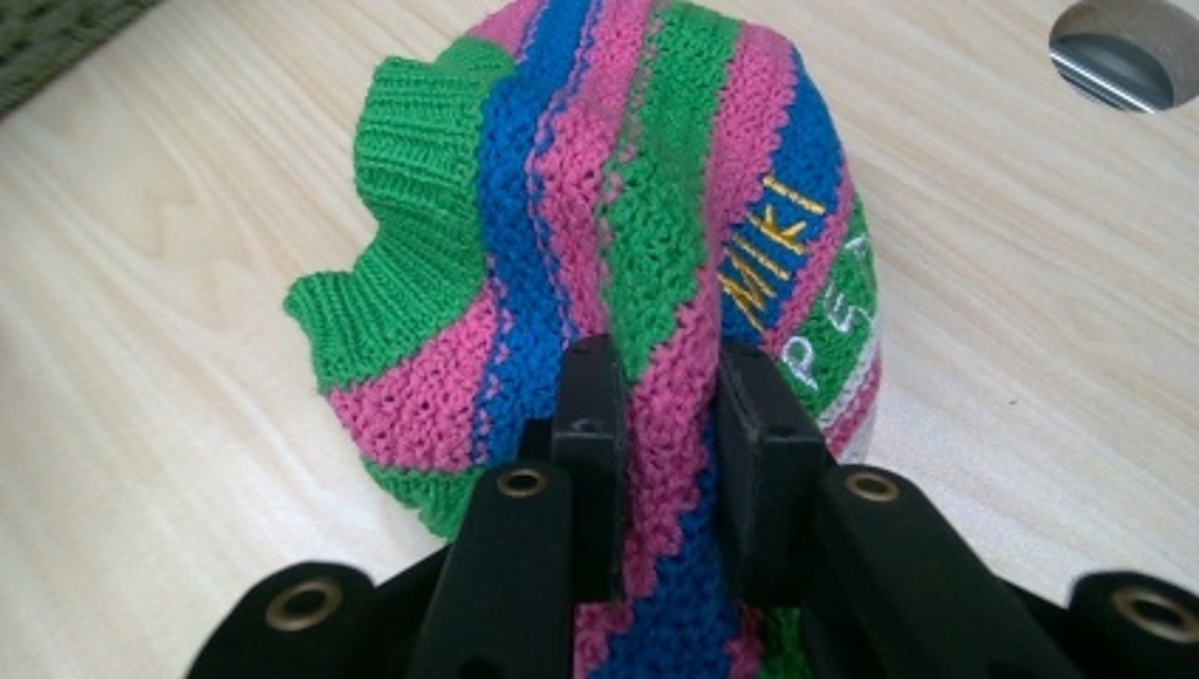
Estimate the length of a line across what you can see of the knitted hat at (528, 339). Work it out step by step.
Actual span ≈ 12.4 cm
Edge pixels: (309, 339), (878, 339)
Apparent span = 878 - 309 = 569 px
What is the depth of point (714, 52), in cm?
12.6
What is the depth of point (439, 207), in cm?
11.1
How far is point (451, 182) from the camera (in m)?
0.104
